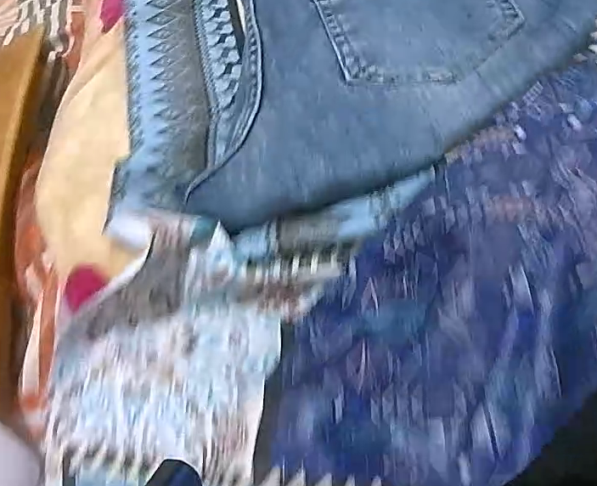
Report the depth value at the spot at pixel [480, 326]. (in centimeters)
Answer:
15.8 cm.
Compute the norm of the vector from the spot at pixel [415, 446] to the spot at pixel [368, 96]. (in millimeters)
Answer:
189 mm.
